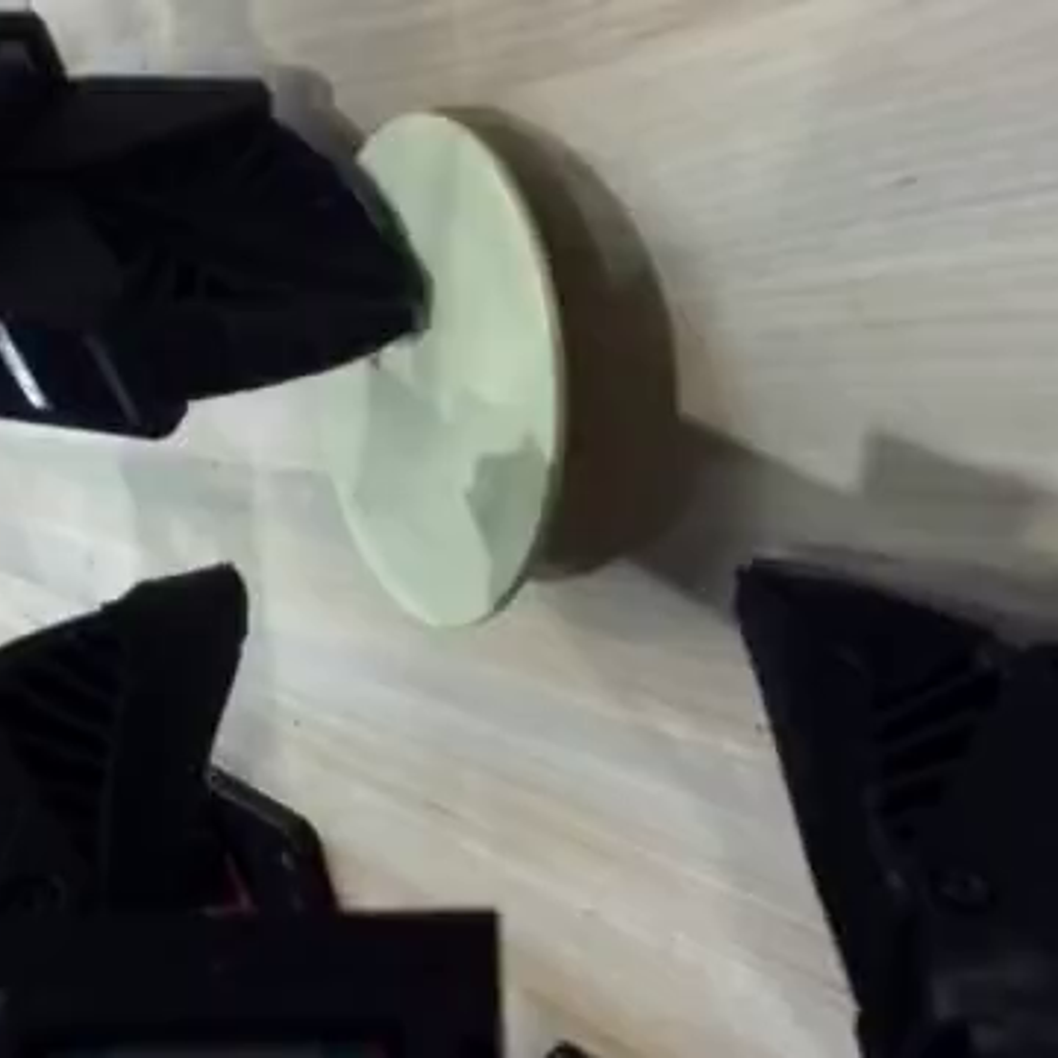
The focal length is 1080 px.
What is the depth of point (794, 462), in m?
0.201
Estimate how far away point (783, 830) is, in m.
0.233
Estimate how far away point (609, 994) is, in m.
0.305
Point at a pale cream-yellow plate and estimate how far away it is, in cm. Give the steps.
Position in the image: (442, 412)
Opposite edges: (442, 116), (442, 624)
Size in pixels = 624 - 116 = 508 px
Physical size ≈ 11.2 cm
Distance from the camera = focal length · physical size / size in pixels = 1080 · 11.2 / 508 = 23.8 cm
